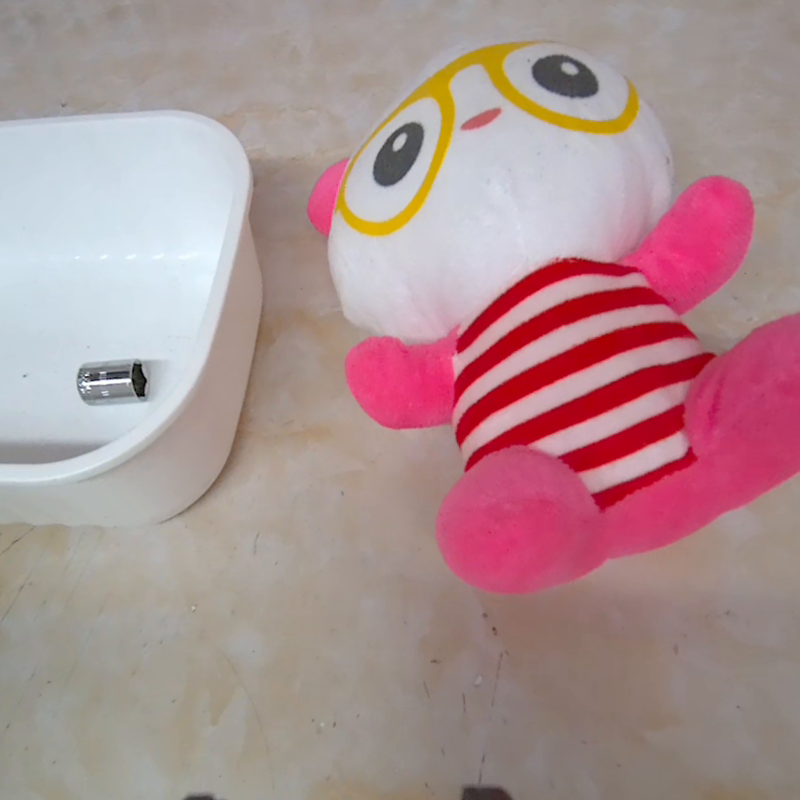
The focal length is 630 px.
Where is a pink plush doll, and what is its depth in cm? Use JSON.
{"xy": [519, 267], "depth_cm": 18.9}
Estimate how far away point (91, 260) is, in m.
0.321
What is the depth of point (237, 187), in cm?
23.8
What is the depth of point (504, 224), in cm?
18.9
